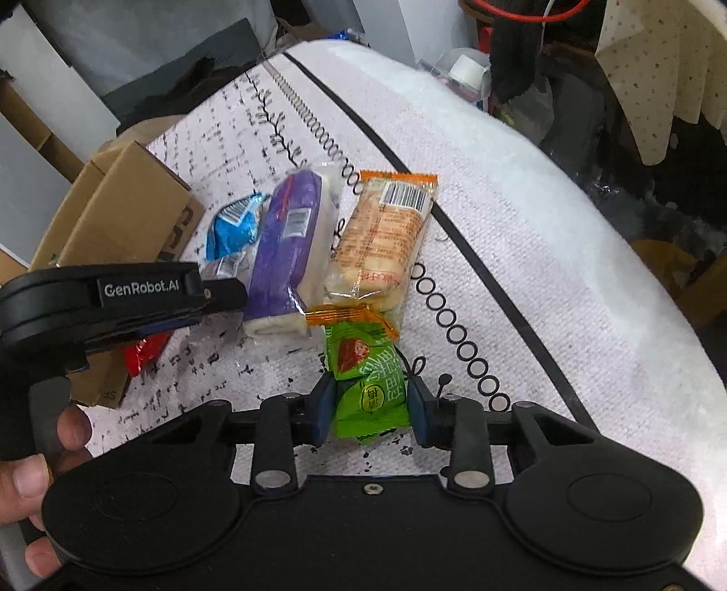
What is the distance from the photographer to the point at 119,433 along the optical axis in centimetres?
20.7

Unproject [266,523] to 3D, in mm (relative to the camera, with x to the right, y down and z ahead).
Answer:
(-17, 37, 45)

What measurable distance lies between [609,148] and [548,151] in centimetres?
14.1

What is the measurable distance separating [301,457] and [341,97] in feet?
0.95

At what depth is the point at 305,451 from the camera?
163mm

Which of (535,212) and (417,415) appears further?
(535,212)

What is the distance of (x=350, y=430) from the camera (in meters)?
0.13

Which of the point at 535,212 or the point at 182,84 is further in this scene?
the point at 182,84

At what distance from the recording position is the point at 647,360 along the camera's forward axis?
0.13 m

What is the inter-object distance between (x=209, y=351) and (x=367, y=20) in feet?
3.02

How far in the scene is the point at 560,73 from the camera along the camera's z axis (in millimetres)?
462

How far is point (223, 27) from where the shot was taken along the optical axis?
1238mm

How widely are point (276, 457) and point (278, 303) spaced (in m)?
0.12

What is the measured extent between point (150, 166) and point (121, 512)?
246 mm

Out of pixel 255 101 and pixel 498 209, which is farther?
pixel 255 101

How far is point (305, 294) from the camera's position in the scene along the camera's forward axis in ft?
0.59

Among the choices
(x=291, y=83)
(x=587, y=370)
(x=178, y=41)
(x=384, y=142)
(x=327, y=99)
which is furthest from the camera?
(x=178, y=41)

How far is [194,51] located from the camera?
124.0 cm

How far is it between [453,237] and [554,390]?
0.10 metres

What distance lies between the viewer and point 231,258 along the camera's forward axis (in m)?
0.21

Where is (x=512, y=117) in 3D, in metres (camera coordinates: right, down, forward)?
(0.294, -0.381, 0.593)

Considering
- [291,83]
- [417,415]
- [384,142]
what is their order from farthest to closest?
[291,83] → [384,142] → [417,415]

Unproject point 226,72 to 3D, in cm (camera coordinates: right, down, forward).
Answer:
(-64.9, -101.4, 115.9)
